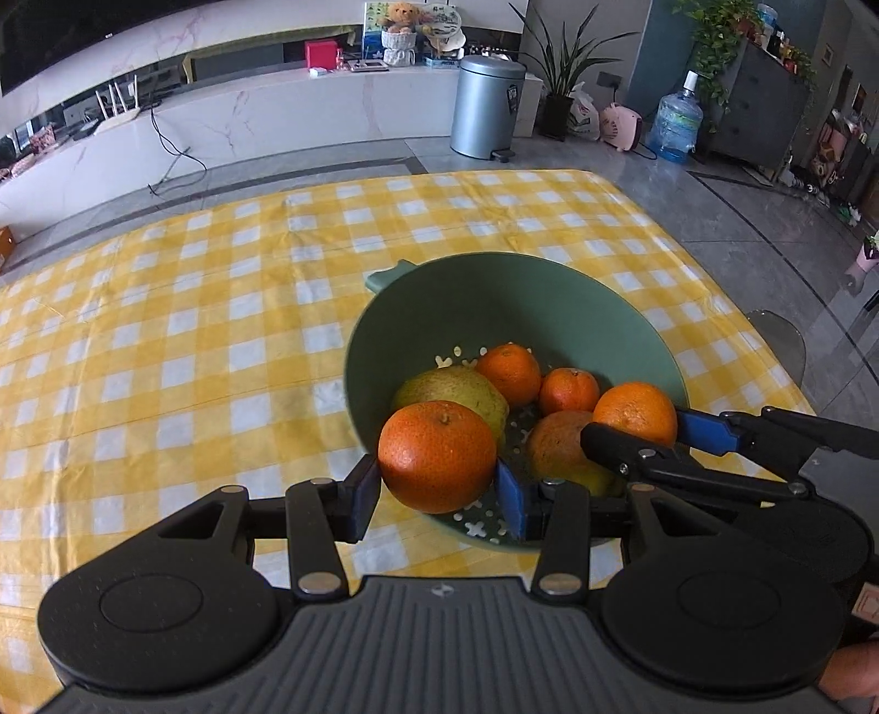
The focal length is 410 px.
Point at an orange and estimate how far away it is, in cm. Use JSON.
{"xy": [438, 452], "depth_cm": 13.3}
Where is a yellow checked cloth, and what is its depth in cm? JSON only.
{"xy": [172, 363], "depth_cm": 28.6}
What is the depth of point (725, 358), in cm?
35.1
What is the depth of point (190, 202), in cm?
115.3
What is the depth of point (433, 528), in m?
0.235
